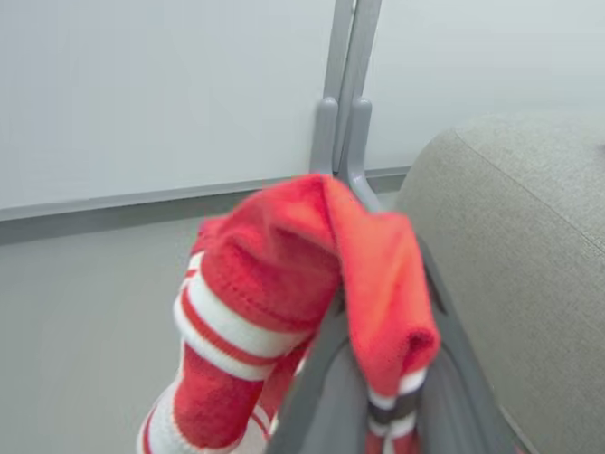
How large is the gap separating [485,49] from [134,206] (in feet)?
2.370

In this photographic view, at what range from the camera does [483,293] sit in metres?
0.458

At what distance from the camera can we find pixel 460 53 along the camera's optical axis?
2.646 ft

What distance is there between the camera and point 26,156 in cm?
65.6

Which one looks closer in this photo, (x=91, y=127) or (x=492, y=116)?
(x=492, y=116)

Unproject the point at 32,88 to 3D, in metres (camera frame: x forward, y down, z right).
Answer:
(0.607, -0.175, -0.336)

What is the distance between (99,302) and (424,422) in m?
0.683

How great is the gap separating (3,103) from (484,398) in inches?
27.43

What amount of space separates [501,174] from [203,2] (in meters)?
0.451

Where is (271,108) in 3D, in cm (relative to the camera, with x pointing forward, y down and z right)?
(74.3, -19.5, -4.8)

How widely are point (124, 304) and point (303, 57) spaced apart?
45.6cm

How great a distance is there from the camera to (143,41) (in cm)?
61.7

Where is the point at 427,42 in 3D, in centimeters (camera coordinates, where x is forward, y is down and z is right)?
(76.6, -33.1, 22.3)

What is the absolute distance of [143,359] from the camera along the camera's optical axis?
1.998 feet

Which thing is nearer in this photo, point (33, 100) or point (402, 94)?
point (33, 100)

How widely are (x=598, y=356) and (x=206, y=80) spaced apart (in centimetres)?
61.0

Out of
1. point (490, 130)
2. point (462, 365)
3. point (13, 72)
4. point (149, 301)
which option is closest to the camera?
point (462, 365)

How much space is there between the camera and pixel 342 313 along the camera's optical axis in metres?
0.084

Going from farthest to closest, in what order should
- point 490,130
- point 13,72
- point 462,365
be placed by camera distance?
1. point 13,72
2. point 490,130
3. point 462,365

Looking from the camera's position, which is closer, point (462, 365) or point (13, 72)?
point (462, 365)

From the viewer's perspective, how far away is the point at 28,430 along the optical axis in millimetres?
531

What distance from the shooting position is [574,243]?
0.379 m

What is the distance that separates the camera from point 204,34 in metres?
0.638
